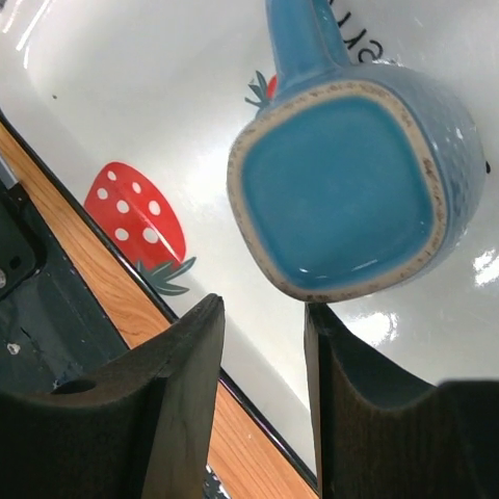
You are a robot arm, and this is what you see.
sideways alignment to the blue mug at (357, 171)	Right 1 in.
